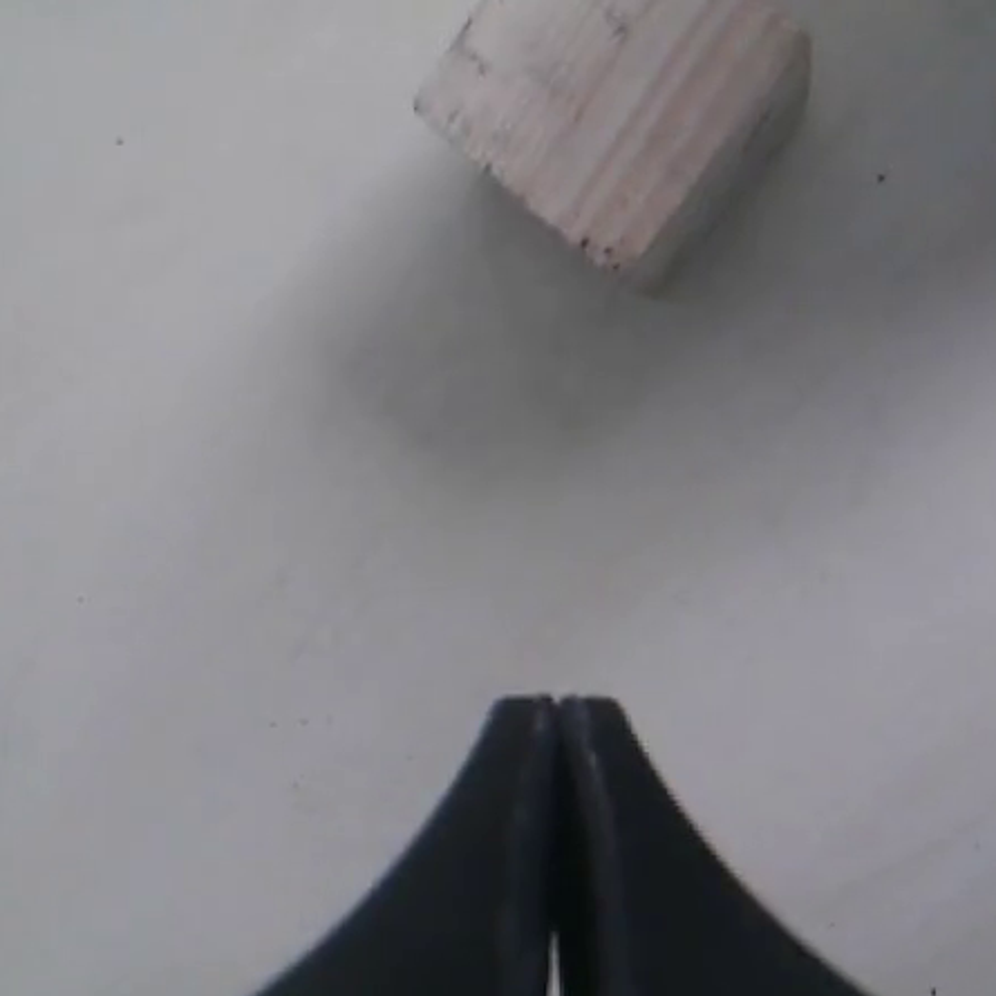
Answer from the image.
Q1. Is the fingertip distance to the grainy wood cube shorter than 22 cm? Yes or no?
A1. Yes

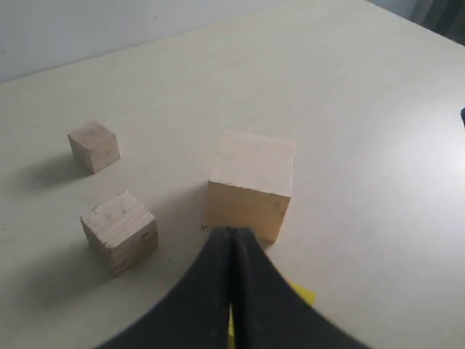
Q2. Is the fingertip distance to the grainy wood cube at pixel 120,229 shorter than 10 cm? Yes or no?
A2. No

